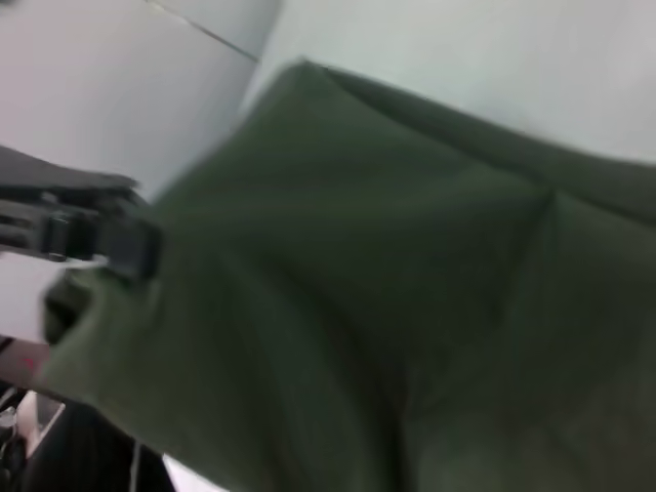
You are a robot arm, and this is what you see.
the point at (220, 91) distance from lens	782 millimetres
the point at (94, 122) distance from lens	726 millimetres
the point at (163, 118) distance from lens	759 millimetres
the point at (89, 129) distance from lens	726 millimetres
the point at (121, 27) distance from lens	714 millimetres
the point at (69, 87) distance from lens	705 millimetres
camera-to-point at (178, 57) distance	750 millimetres
